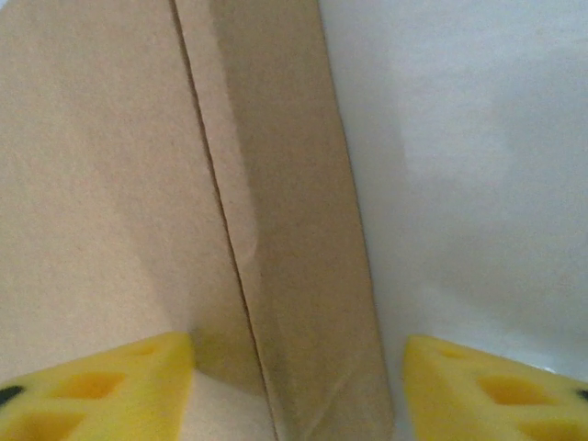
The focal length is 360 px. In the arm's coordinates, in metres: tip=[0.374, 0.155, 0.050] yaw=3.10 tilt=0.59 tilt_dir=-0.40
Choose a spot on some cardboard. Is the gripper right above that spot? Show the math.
Cardboard: pixel (178, 192)
Where the gripper would land: (297, 349)
Error right in the picture ≈ -0.021 m
Error up in the picture ≈ 0.042 m
Picture right, in the arm's axes = (cos(yaw), sin(yaw)) = (cos(3.10), sin(3.10)) = (-0.999, 0.042)
Picture up, in the arm's axes = (-sin(yaw), cos(yaw)) = (-0.042, -0.999)
Move = error right · picture right + error up · picture up = -0.021 · (-0.999, 0.042) + 0.042 · (-0.042, -0.999) = (0.019, -0.043) m
New position = tip + move = (0.374, 0.155) + (0.019, -0.043) = (0.393, 0.112) m
Length of the move = √(0.019² + (-0.043)²) = 0.047 m
Lined up (within 0.02 m)? 0.047 ≥ 0.02, so no
